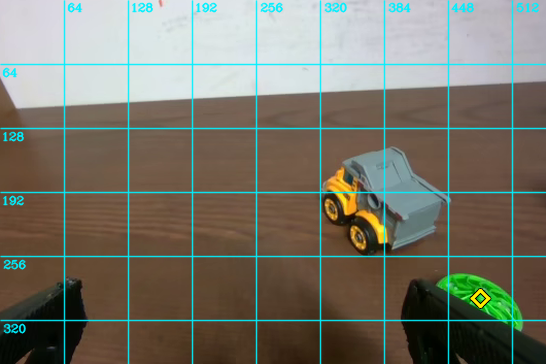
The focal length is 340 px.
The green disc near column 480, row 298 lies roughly 21.6 cm from the fingertips.
